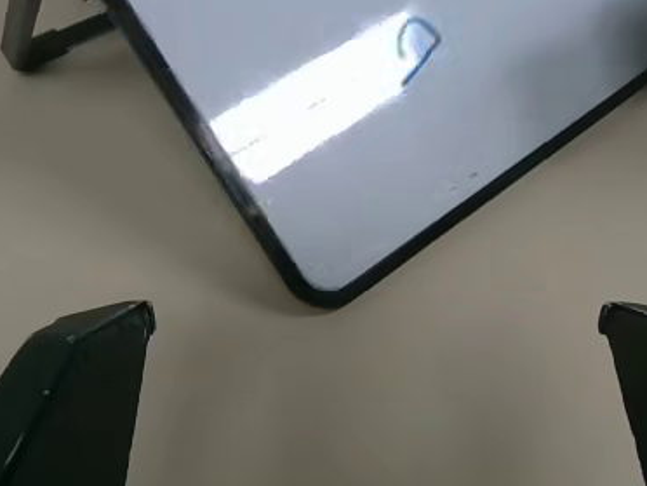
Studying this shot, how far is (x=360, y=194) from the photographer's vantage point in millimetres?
189

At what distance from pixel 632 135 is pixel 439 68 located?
0.074 meters

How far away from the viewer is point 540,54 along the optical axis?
22.0 cm

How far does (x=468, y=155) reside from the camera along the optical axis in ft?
0.666

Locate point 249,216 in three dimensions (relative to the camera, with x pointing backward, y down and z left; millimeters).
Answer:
(-178, -7, 19)

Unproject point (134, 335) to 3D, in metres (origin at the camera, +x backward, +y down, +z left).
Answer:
(-0.095, 0.013, 0.026)

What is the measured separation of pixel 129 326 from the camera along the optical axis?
93 millimetres

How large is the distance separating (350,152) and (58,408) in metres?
0.134

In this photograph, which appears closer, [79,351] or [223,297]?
[79,351]

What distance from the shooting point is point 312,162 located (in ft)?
0.610

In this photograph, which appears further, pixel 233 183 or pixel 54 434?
pixel 233 183

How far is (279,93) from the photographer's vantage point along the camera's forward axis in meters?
0.186

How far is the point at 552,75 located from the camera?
0.723 ft

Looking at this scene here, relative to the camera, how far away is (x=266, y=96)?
0.607 ft

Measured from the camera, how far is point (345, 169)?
0.189 metres

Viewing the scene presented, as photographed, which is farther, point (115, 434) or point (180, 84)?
point (180, 84)

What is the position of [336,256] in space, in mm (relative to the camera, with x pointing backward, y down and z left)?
(-183, 4, -3)

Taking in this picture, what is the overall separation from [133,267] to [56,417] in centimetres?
12.8

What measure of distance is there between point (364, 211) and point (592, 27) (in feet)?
0.357

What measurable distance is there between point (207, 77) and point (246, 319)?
6.4cm

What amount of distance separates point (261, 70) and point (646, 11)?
0.143 metres
